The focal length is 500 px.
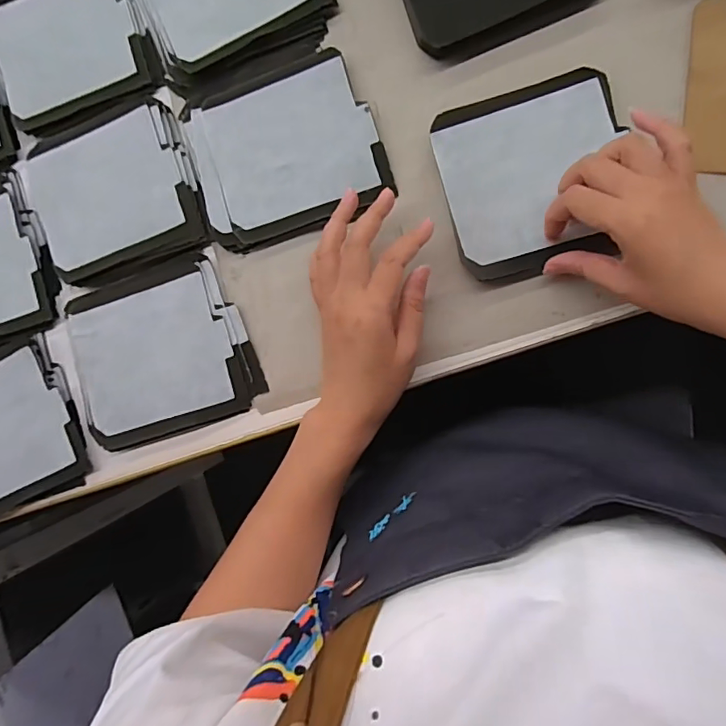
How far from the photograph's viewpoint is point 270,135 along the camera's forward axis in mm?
393

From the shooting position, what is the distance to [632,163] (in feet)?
0.95

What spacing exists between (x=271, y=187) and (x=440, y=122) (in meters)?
0.14

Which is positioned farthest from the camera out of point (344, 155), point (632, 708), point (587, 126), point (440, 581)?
point (344, 155)

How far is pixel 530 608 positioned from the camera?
8.94 inches

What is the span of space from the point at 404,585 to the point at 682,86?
1.231ft

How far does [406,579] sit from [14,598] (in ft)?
2.70

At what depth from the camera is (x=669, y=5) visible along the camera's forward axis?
1.057 feet

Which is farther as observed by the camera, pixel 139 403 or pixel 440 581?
pixel 139 403

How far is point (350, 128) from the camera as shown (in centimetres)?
37.6

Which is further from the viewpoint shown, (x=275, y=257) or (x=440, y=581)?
(x=275, y=257)

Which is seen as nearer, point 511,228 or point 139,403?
point 511,228

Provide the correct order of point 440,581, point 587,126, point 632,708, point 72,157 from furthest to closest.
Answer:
1. point 72,157
2. point 587,126
3. point 440,581
4. point 632,708

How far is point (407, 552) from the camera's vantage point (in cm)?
26.3

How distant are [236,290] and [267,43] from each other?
205 mm

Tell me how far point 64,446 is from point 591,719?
1.377 ft

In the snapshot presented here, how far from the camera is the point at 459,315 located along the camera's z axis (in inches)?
14.97

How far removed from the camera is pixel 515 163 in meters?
0.35

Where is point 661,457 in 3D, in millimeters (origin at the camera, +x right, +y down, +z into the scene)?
(184, 57, 305)

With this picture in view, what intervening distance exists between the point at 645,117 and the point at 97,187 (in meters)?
0.42

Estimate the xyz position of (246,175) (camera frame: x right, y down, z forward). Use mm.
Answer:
(-94, -154, 400)

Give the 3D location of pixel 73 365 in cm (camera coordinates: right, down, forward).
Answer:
(-24.8, -0.1, 45.3)

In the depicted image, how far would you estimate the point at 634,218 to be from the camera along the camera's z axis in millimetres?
272
